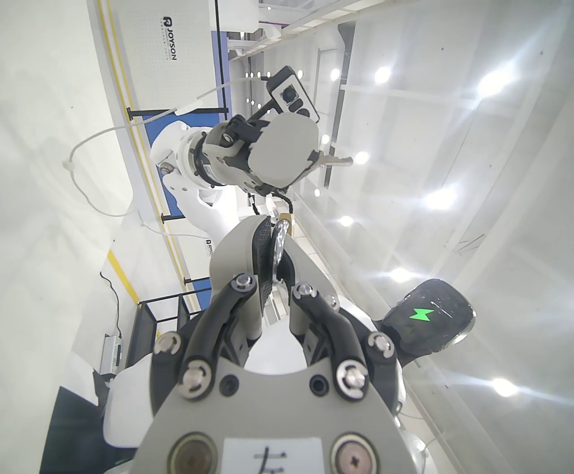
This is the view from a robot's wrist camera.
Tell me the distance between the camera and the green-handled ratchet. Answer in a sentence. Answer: I can't tell, because I don't see any green-handled ratchet.
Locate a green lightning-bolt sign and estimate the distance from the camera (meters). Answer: (420, 314), 0.53 meters
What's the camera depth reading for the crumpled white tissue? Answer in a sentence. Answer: I can't see the crumpled white tissue here.
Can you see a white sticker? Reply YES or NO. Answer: YES
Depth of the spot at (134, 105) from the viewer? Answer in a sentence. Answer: The spot at (134, 105) sits 2.28 meters from the camera.
